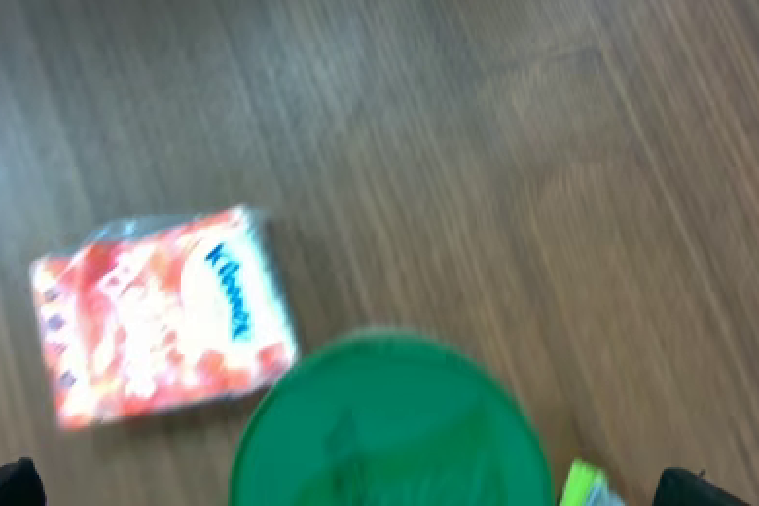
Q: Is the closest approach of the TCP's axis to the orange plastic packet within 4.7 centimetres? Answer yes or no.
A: no
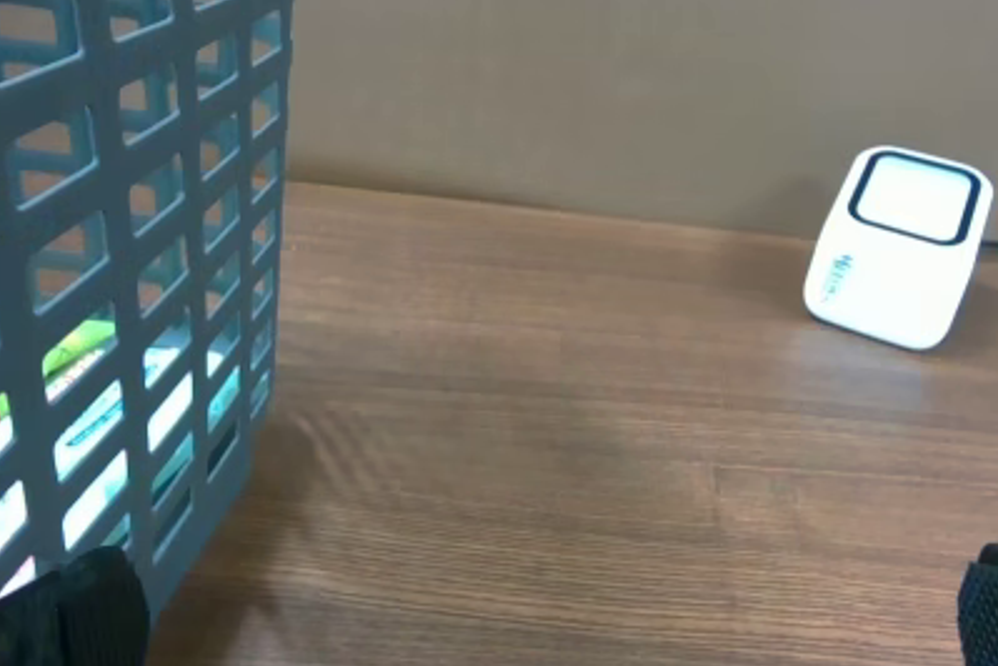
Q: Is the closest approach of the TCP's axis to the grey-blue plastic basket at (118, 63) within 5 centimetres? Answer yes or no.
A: no
